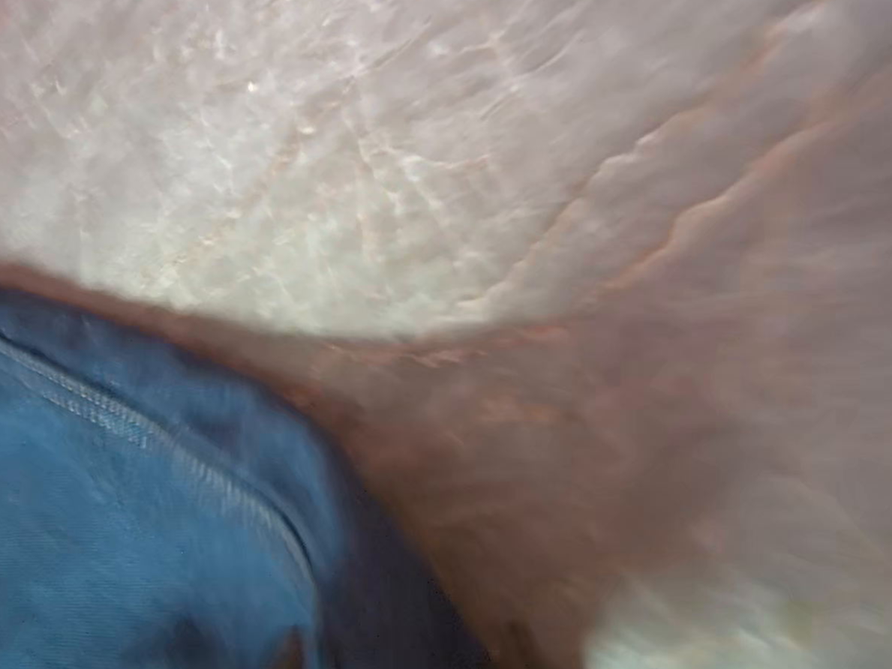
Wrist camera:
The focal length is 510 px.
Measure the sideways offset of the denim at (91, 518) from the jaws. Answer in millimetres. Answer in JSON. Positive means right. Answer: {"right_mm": -103}
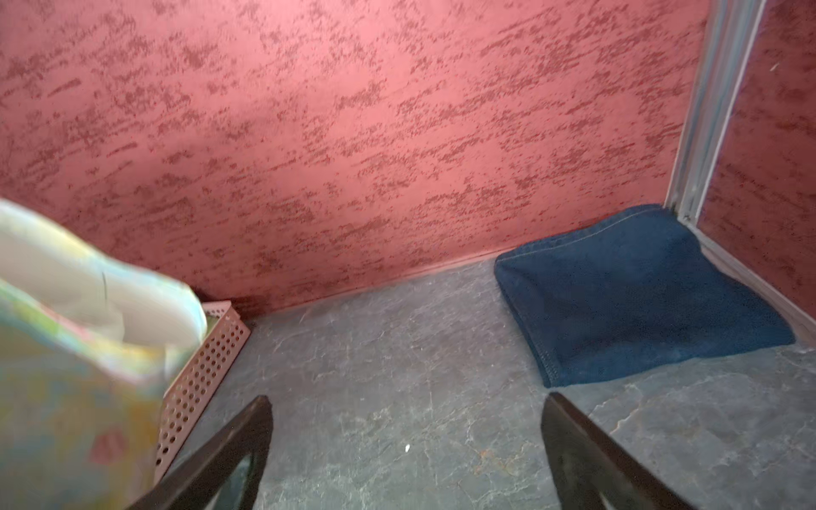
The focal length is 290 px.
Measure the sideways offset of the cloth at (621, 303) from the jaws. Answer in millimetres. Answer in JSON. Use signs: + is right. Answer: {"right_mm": 280}
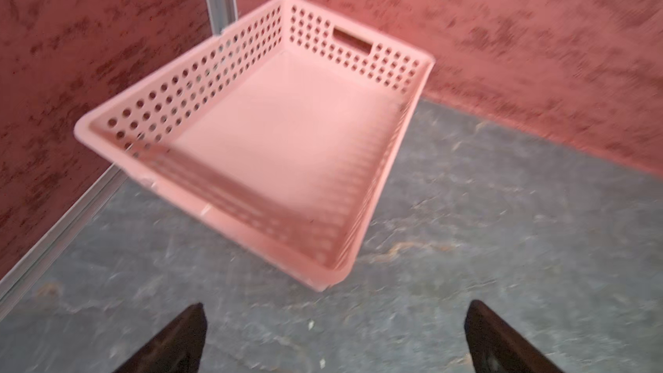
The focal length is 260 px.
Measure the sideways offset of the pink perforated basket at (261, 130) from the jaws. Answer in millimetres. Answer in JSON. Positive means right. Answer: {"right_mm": -95}
